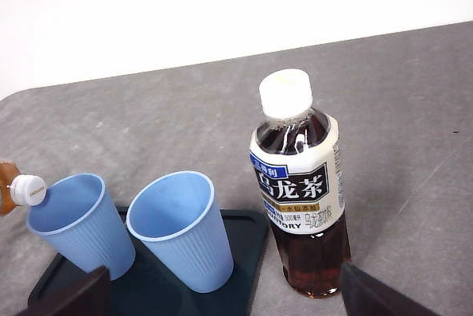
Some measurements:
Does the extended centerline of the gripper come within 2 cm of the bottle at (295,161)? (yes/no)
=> no
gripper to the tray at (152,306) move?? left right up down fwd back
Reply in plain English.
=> Move 7.6 cm left, 17.4 cm down and 19.9 cm forward.
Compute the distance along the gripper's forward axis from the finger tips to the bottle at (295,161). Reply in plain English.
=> About 10.9 cm.
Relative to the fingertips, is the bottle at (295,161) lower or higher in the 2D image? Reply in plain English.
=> In the 2D image, the bottle at (295,161) appears higher than the fingertips.
